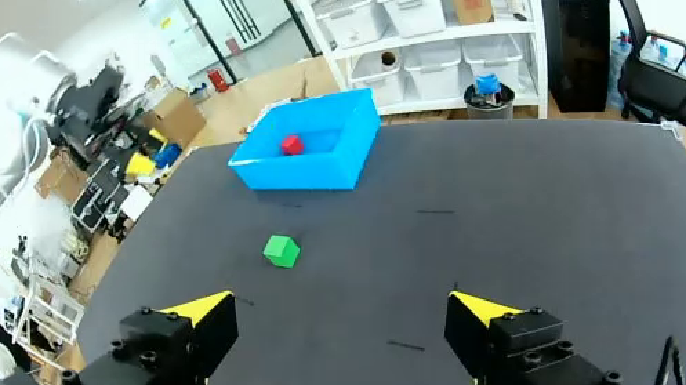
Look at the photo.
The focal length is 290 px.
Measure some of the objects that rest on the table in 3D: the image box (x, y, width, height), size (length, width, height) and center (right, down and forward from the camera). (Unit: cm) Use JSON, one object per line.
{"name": "green cube", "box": [264, 235, 37, 34], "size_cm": [3.6, 3.0, 2.8], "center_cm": [-7.7, 7.9, 36.7]}

